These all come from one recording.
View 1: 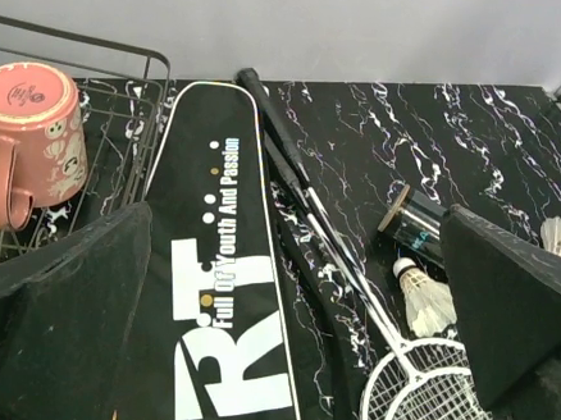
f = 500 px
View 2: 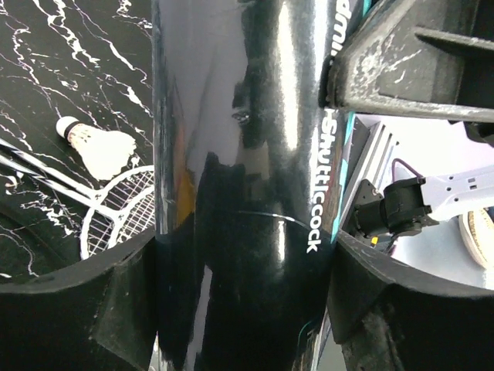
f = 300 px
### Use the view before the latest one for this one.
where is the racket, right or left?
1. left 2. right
2

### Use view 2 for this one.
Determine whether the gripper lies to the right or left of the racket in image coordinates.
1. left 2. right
2

